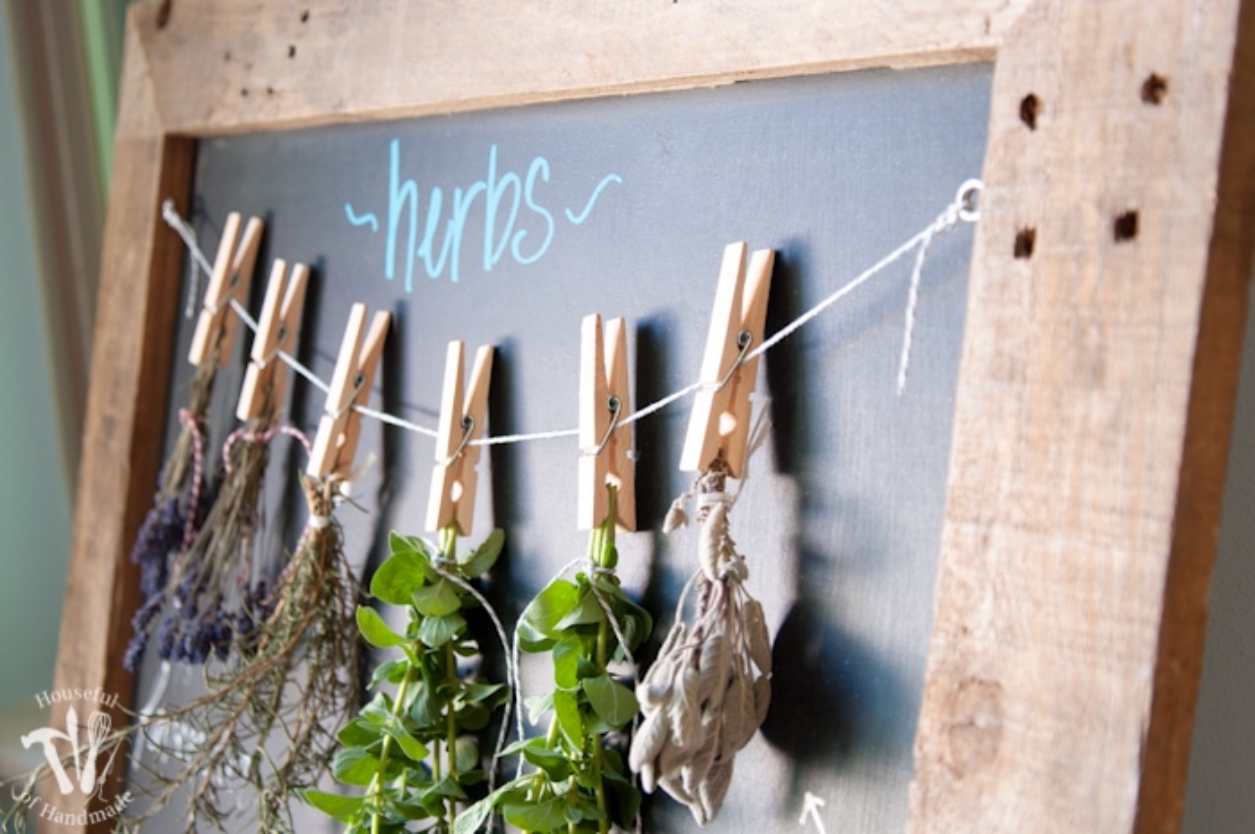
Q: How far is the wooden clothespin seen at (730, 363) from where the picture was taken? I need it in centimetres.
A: approx. 62.1 centimetres
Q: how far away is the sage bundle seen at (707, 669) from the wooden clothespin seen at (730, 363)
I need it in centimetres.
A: approx. 9.9 centimetres
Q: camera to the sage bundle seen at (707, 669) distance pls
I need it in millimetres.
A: approx. 597 millimetres
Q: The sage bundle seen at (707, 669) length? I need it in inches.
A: approx. 4.4 inches
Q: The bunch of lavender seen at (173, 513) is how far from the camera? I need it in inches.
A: approx. 32.2 inches
